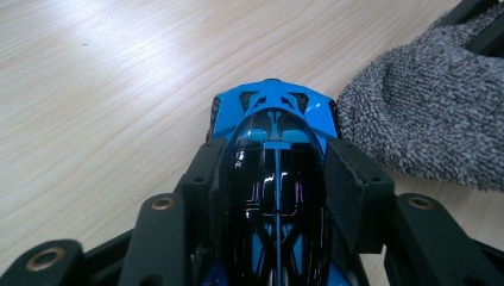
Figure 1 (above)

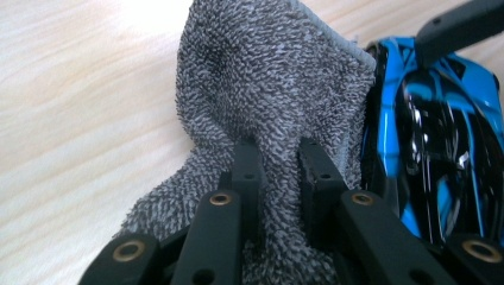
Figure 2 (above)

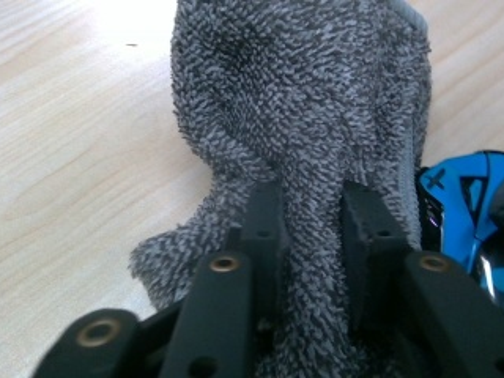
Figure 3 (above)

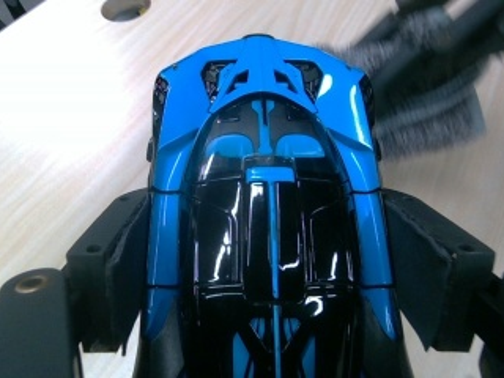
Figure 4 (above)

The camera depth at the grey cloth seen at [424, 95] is 0.15 metres.
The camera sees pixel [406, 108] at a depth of 0.16 metres.
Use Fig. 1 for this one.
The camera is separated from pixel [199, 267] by 0.08 metres.
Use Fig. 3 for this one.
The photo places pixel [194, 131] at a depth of 0.10 metres.
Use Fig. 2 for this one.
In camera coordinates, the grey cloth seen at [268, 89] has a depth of 0.09 metres.
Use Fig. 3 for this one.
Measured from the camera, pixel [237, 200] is 0.10 metres away.
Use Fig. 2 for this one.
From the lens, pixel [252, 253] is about 0.08 metres away.
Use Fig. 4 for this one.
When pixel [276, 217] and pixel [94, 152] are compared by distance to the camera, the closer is pixel [276, 217].
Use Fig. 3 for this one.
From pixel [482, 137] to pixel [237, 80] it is 0.11 metres.
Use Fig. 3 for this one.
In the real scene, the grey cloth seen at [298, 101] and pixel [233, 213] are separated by 0.03 metres, point to point.
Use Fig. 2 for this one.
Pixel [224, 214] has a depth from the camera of 0.06 metres.
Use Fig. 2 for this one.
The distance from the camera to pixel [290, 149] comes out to 0.09 metres.
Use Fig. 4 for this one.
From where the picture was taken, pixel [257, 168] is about 0.08 metres away.
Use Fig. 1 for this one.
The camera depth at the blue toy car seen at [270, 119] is 0.12 metres.
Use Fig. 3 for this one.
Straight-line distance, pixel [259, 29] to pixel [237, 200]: 0.05 metres.
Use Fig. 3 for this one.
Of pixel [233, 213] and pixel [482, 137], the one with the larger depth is pixel [482, 137].
